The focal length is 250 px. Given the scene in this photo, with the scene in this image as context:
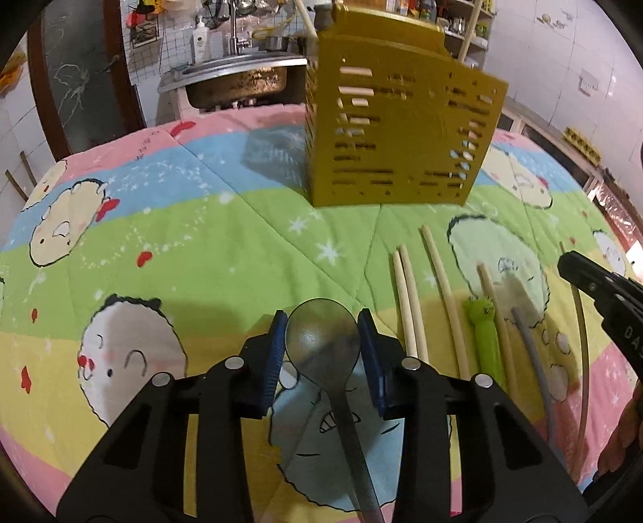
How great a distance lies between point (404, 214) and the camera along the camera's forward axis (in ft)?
0.63

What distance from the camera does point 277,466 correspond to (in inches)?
3.41

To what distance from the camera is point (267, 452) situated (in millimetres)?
91

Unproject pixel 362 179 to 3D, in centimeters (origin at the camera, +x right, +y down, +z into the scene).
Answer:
(3.1, -5.8, 18.0)

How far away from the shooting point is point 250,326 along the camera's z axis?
0.13 metres

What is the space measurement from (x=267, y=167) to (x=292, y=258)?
10.3 cm

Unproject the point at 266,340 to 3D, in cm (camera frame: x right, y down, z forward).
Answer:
(-2.2, 3.3, 9.2)

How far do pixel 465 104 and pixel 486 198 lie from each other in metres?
0.12

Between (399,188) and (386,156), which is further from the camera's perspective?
(399,188)

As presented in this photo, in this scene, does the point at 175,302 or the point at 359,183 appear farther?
the point at 359,183

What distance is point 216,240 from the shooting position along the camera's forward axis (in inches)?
6.47

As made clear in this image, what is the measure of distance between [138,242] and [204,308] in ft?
0.30

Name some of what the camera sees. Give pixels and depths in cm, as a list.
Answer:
- cartoon quilt (181,241): 16.2 cm
- yellow slotted utensil holder (402,137): 15.4 cm
- steel sink (236,80): 73.7 cm
- metal spoon (323,341): 11.5 cm
- green frog-handled utensil (482,334): 12.5 cm

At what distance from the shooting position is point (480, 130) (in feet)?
0.49

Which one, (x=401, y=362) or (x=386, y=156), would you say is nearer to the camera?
(x=401, y=362)

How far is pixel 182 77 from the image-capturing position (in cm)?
62.4

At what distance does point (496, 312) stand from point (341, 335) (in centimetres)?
11.1

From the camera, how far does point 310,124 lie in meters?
0.17
